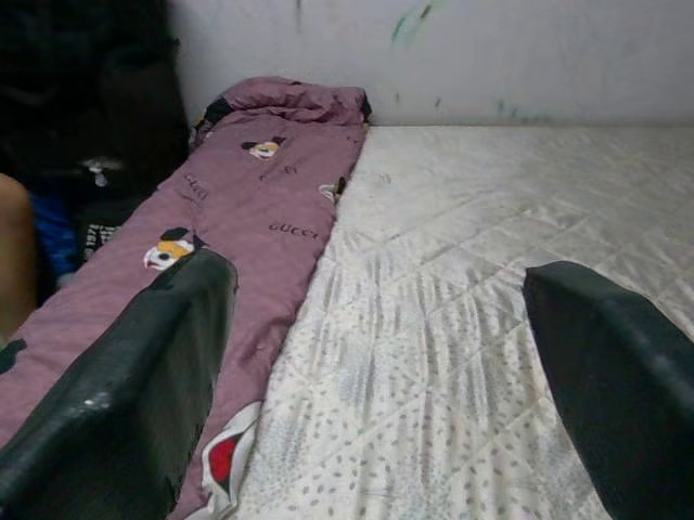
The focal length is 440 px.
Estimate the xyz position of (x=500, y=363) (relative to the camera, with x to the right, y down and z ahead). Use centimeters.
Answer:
(19.8, 14.1, 57.0)

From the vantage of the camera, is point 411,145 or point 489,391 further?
point 411,145

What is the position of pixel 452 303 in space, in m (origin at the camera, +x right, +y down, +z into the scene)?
(0.159, 0.074, 0.669)

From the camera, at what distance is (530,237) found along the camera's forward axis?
2.661 ft

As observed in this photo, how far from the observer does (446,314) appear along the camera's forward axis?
64.9 cm

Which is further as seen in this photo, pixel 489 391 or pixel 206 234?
pixel 206 234

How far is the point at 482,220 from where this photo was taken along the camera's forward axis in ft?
2.852

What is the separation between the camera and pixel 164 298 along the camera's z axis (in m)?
0.071

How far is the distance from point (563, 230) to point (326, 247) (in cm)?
44.5

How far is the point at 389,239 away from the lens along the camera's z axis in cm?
82.2

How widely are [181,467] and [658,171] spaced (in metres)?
1.234

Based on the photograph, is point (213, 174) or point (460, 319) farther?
point (213, 174)

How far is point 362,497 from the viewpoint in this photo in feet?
1.435

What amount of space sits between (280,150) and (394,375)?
75.0 centimetres

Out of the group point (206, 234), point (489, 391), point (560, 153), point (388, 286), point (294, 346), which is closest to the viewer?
point (489, 391)

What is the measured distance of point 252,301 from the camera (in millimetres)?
657

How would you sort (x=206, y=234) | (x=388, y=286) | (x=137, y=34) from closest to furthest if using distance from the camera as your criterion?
(x=388, y=286), (x=206, y=234), (x=137, y=34)

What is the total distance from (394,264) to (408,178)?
0.354 meters

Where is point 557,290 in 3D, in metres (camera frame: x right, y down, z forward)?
(0.042, 0.007, 0.088)

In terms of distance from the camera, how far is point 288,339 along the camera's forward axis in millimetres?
619

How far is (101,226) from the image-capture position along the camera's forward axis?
1136mm

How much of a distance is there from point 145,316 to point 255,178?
97.9cm

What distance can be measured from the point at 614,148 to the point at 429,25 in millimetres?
596
